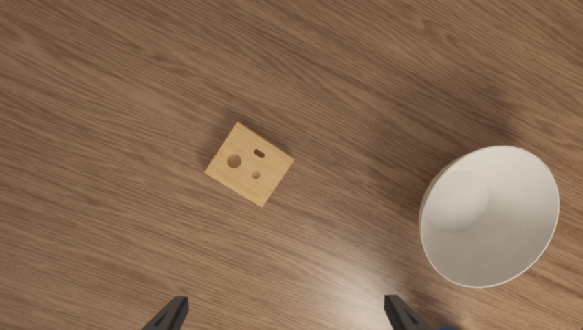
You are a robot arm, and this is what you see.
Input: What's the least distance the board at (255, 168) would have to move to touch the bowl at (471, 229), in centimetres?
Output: 15.0
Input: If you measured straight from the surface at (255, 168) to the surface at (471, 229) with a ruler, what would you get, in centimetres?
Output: 29.6
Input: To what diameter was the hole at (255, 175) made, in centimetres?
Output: 1.0
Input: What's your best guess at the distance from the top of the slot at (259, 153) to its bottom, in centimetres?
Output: 1.2
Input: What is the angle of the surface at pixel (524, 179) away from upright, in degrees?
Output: 32
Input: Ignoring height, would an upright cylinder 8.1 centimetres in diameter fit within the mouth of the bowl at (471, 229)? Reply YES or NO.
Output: YES
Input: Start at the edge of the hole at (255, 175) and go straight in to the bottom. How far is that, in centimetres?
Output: 0.4
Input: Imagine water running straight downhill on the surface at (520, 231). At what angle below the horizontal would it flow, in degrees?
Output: 58
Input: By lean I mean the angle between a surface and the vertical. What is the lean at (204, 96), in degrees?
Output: 90
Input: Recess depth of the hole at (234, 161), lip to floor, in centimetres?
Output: 0.9
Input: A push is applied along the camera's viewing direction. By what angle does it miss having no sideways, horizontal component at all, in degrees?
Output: 14
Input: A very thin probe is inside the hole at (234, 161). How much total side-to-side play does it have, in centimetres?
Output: 1.6
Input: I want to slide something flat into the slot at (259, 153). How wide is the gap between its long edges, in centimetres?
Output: 0.6
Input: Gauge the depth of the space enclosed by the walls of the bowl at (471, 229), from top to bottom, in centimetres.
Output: 6.4
